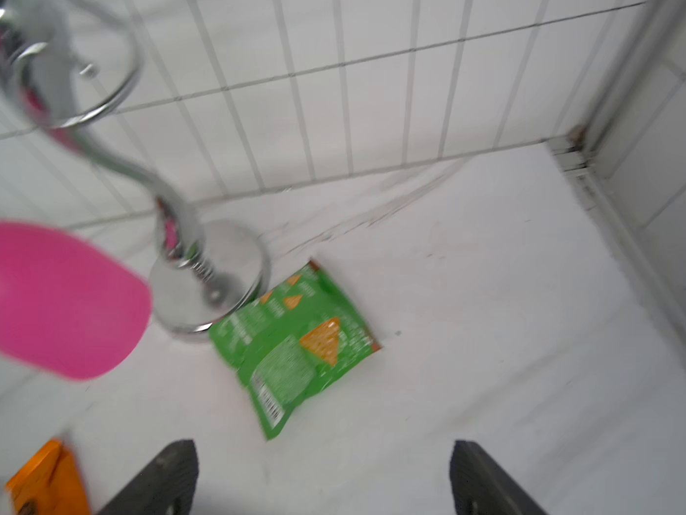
**After a horizontal flip of the picture, would the green snack packet near (294,347) sit further to the right or left than the orange sachet near (48,487)?
A. right
B. left**
B

**If the photo is revealed on screen with a downward wipe, which of the orange sachet near (48,487) or the green snack packet near (294,347) shows up first?
A. the orange sachet
B. the green snack packet**
B

**To keep the orange sachet near (48,487) in the shot while discarding one half, left or right, which half goes?
A. right
B. left**
A

**Plotting raw top-origin pixel (x, y) centers on a standard y-up chart, which point sits nearer the chart's bottom, the green snack packet near (294,347) or the orange sachet near (48,487)?
A. the green snack packet
B. the orange sachet**
A

